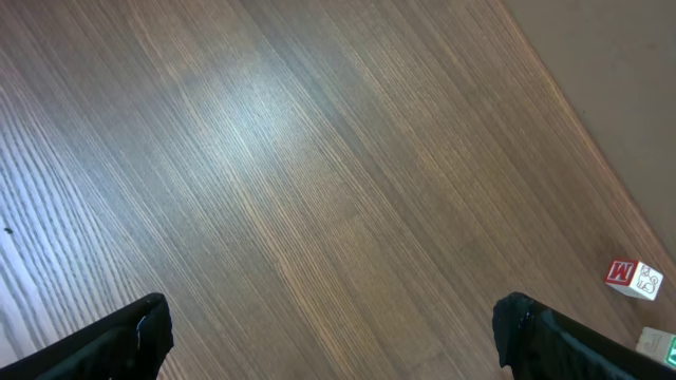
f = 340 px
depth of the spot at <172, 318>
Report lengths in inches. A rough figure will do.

The spot at <172, 318> sits about 13 inches away.

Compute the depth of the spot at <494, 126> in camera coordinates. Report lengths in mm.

Roughly 385 millimetres.

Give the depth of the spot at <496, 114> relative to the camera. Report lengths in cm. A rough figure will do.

Somewhere near 39 centimetres.

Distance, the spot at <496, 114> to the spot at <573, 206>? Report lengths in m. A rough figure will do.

About 0.13 metres apart.

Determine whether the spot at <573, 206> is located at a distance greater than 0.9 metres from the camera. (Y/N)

N.

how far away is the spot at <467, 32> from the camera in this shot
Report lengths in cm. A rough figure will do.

About 40 centimetres.

